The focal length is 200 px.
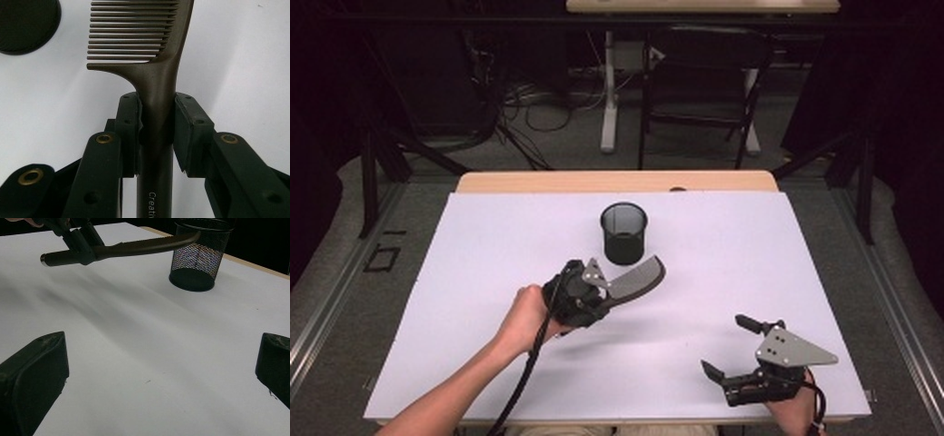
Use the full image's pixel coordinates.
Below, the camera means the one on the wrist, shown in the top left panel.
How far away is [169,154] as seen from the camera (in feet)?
0.31

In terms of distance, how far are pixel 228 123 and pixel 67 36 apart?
0.17 m

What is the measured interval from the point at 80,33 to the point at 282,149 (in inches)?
8.21

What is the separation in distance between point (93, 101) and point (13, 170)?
0.09 m

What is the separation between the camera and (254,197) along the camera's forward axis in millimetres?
48

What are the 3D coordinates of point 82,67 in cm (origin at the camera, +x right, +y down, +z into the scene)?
(-5.9, -3.9, 18.5)

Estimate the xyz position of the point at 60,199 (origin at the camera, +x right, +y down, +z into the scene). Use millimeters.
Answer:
(-27, 29, 61)

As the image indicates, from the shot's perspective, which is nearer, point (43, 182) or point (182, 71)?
point (43, 182)

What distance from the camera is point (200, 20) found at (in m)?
0.19

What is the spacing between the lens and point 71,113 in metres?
0.18

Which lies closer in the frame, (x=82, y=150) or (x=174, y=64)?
(x=174, y=64)

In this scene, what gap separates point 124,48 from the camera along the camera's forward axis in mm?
88

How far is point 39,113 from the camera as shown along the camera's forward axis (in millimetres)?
177

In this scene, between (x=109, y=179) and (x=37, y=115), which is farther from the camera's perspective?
(x=37, y=115)

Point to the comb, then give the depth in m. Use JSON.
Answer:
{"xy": [156, 85], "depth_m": 0.088}

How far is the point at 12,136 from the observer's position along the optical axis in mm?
174

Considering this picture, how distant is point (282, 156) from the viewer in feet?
0.53

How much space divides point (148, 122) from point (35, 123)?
13.1 cm
